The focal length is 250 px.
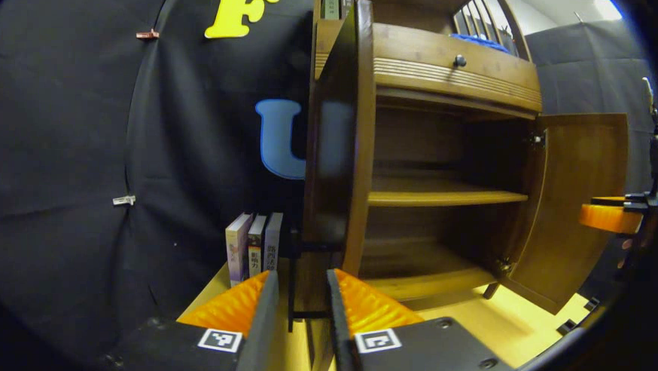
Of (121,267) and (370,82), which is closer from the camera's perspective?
(370,82)

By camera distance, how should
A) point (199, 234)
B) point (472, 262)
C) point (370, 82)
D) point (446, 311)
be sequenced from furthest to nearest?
point (199, 234)
point (472, 262)
point (446, 311)
point (370, 82)

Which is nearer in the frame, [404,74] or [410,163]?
[404,74]

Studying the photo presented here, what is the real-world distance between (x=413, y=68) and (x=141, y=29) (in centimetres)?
97.8

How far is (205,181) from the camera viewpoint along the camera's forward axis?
0.821 meters

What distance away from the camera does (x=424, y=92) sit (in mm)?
404

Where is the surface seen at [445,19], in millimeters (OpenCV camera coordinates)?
(548, -790, 722)

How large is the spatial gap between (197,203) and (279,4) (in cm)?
99.2

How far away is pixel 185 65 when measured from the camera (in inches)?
27.20

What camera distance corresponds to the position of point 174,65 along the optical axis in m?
0.674

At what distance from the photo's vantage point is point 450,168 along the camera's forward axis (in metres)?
0.834

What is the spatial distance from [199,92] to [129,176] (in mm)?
460

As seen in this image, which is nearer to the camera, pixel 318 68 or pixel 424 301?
pixel 318 68

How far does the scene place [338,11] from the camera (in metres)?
0.551

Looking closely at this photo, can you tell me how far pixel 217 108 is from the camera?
30.13 inches

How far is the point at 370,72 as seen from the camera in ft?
0.410

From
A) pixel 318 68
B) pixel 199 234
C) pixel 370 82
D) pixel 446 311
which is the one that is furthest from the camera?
pixel 199 234

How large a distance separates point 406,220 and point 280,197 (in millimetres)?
491

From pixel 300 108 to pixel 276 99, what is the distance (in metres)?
0.096

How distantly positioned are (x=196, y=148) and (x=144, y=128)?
23.8 centimetres

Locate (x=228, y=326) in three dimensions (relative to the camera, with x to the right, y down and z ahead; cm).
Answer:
(-3.8, 6.7, 7.7)

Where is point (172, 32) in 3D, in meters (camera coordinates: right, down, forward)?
(-0.630, -0.697, 0.630)

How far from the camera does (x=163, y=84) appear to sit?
68.1cm
